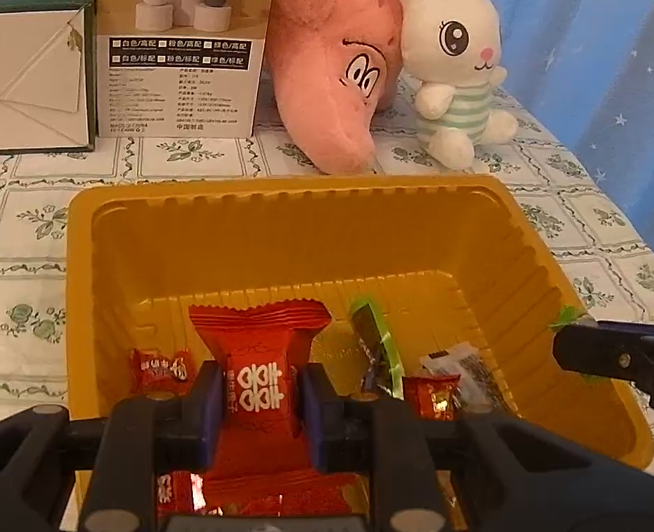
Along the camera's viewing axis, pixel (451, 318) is thirty-four centimetres out.
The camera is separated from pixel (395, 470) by eight centimetres.
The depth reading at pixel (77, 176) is thirty-five centimetres.
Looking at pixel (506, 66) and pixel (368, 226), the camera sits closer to pixel (368, 226).
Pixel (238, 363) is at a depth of fourteen centimetres.
